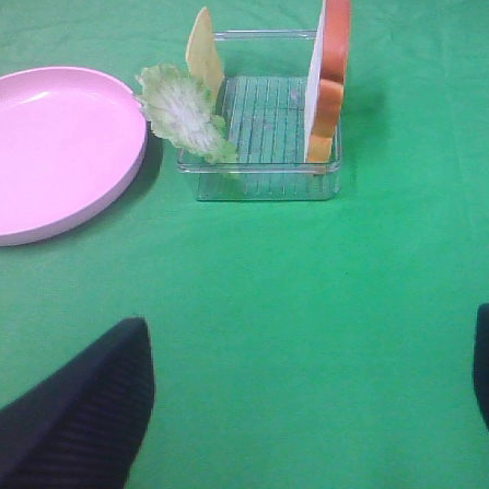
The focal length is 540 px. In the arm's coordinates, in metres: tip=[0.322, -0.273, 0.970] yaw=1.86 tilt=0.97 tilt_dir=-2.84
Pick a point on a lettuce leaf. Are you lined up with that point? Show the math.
Lettuce leaf: at (175, 100)
Going straight down, the gripper lands: below the picture
Offset right in the picture ≈ -0.103 m
Offset up in the picture ≈ 0.284 m
Picture right, in the arm's axes = (cos(yaw), sin(yaw)) = (cos(1.86), sin(1.86)) = (-0.285, 0.958)
Picture up, in the arm's axes = (-sin(yaw), cos(yaw)) = (-0.958, -0.285)
Move = offset right × picture right + offset up × picture up = -0.103 × (-0.285, 0.958) + 0.284 × (-0.958, -0.285) = (-0.243, -0.180) m
New position = tip + move = (0.322, -0.273) + (-0.243, -0.180) = (0.079, -0.453) m
Length of the move = √((-0.243)² + (-0.180)²) = 0.302 m
Lined up (within 0.02 m)? 0.302 ≥ 0.02, so no
